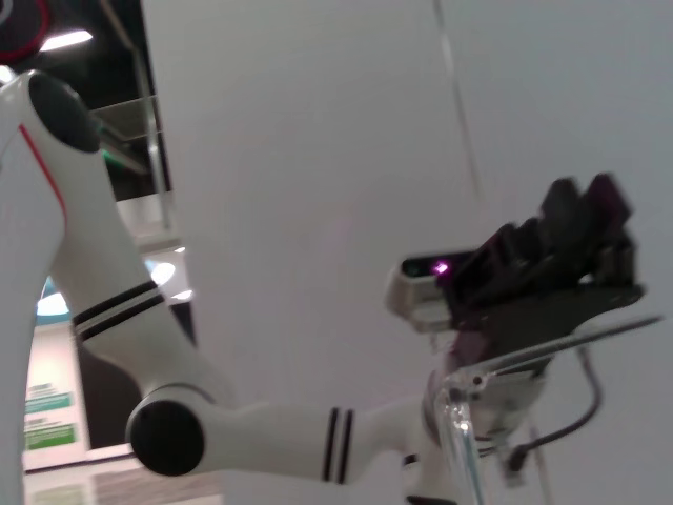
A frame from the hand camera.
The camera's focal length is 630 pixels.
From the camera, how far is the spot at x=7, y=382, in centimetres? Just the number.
33.5

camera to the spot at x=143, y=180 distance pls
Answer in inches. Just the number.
172.4

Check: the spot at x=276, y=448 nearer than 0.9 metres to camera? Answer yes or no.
Yes

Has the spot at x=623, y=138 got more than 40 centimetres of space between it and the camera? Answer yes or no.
Yes

